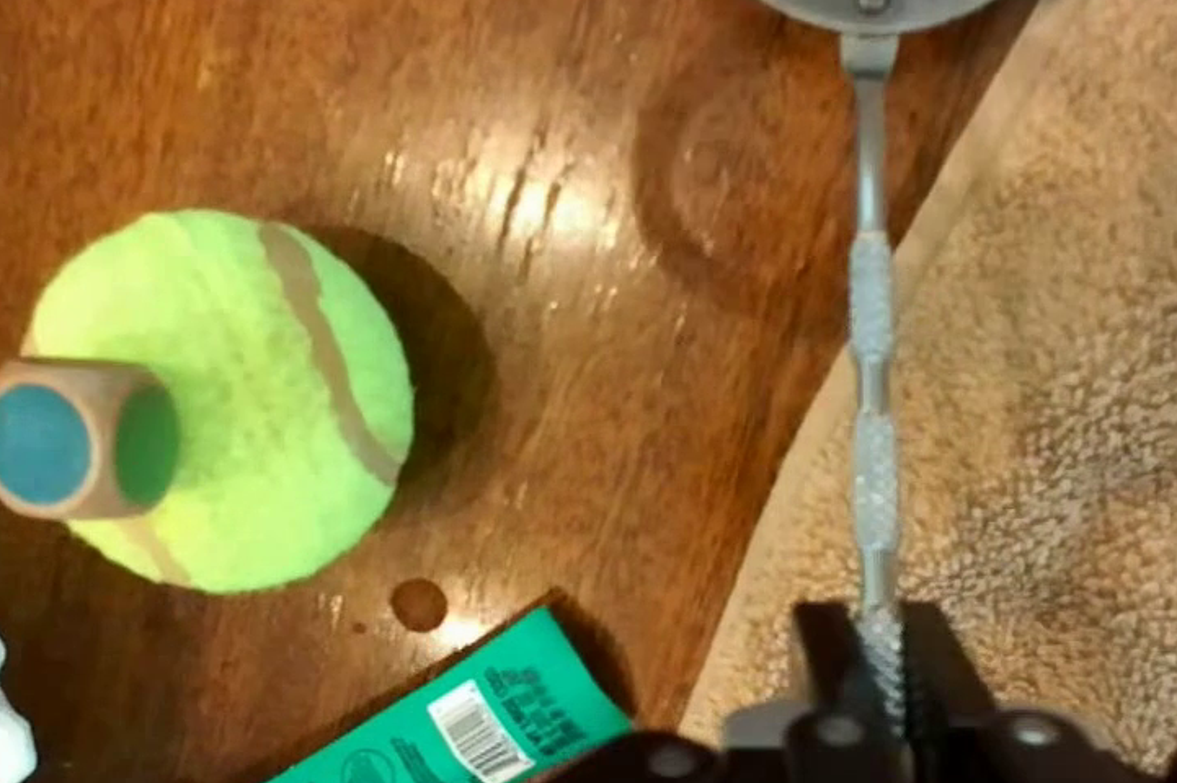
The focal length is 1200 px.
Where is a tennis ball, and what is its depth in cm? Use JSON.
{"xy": [211, 297], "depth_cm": 17.9}
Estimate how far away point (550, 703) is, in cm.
23.2
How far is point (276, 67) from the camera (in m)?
0.22
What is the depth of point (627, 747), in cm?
12.1
